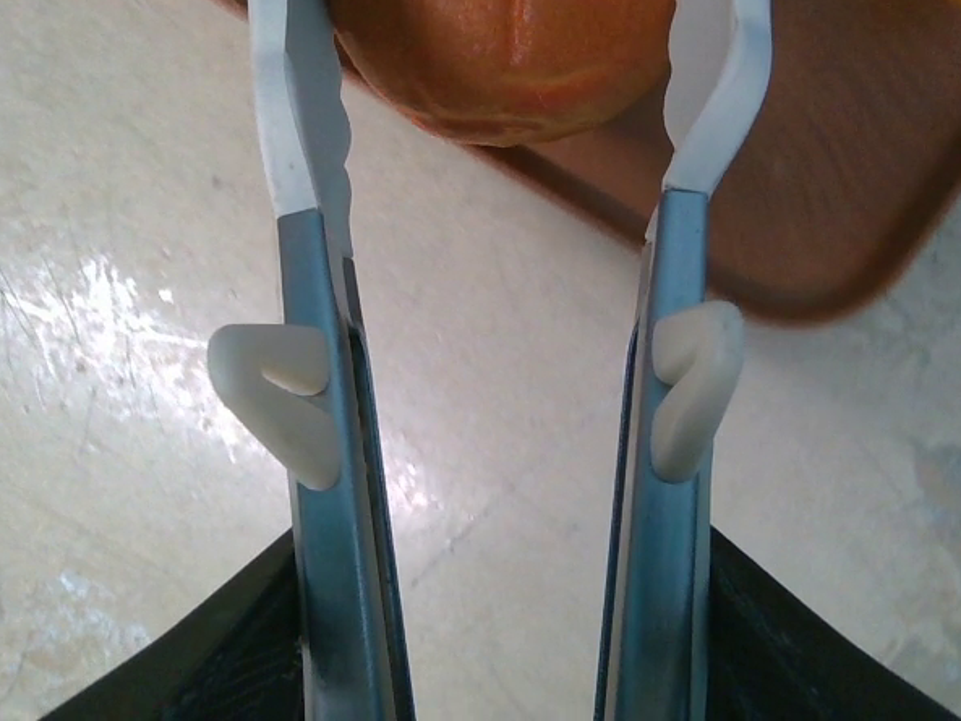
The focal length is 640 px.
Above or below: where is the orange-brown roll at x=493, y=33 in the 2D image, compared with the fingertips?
above
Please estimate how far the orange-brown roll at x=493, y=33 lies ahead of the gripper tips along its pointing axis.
0.053 metres
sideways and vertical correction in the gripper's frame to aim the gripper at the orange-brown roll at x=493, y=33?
left: 0.002 metres, then up: 0.068 metres
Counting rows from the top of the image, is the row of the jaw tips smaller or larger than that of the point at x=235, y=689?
smaller
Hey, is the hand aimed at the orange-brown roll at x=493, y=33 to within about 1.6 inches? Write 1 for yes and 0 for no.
0
